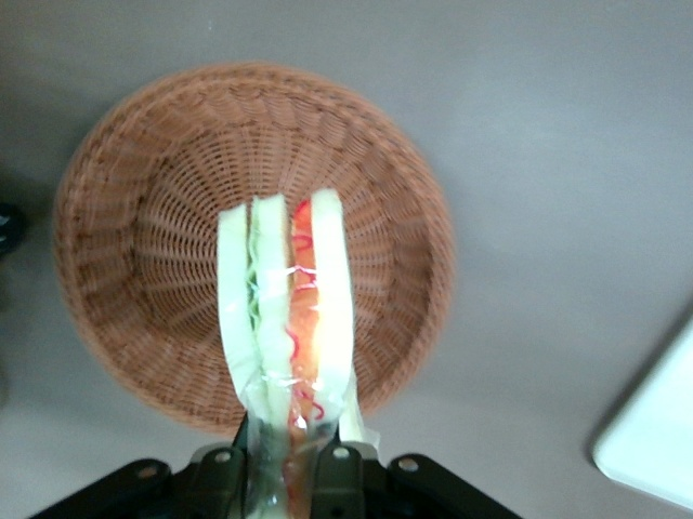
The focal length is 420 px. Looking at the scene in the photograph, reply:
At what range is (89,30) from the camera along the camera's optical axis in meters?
0.302

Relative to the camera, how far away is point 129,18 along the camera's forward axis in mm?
300

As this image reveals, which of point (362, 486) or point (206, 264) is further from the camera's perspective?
point (206, 264)

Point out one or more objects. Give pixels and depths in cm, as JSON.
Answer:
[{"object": "sandwich", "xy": [286, 323], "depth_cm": 11.5}, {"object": "reddish-brown wicker basket", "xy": [140, 216], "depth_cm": 33.3}]

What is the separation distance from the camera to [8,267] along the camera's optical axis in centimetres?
35.5

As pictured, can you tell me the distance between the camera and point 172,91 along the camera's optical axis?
0.276m

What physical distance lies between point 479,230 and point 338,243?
0.856 feet

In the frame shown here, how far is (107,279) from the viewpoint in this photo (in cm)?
32.7

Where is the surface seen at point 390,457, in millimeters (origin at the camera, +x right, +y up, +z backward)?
(42, -196, -425)

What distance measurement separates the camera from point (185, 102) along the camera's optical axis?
285 millimetres

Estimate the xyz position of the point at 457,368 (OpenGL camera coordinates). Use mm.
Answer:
(102, -97, -395)

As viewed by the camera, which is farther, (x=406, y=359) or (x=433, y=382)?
(x=433, y=382)

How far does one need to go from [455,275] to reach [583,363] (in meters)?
0.159

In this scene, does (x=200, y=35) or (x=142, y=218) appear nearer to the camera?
(x=200, y=35)

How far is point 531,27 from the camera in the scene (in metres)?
0.307

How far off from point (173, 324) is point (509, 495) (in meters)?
0.385

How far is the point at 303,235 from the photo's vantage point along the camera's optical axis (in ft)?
0.395

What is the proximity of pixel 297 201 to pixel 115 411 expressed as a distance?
0.906ft
